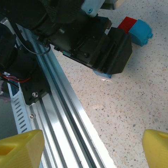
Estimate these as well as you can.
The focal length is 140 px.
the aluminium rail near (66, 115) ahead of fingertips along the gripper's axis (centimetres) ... 15.9
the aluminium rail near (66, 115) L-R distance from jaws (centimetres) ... left by 5.3
